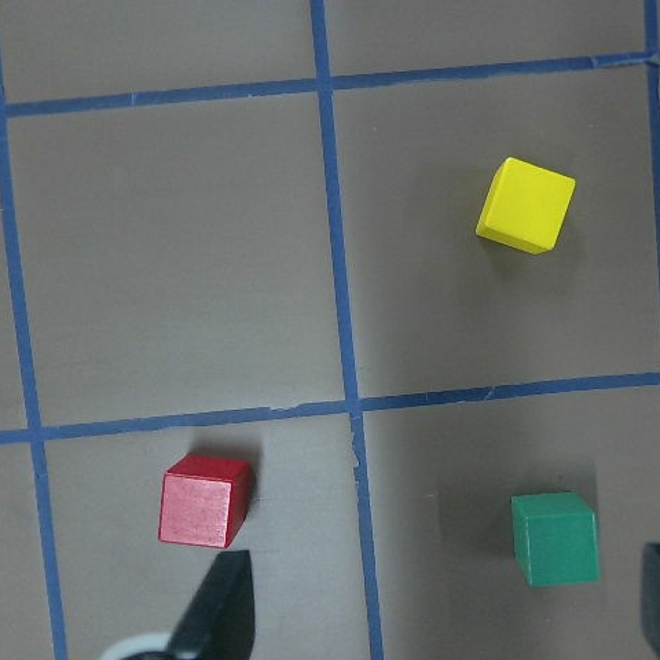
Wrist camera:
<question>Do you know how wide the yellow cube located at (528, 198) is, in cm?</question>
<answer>~5.3 centimeters</answer>
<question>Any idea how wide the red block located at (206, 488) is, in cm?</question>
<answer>~6.2 centimeters</answer>
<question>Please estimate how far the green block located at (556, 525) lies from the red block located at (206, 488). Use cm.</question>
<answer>~23.7 centimeters</answer>
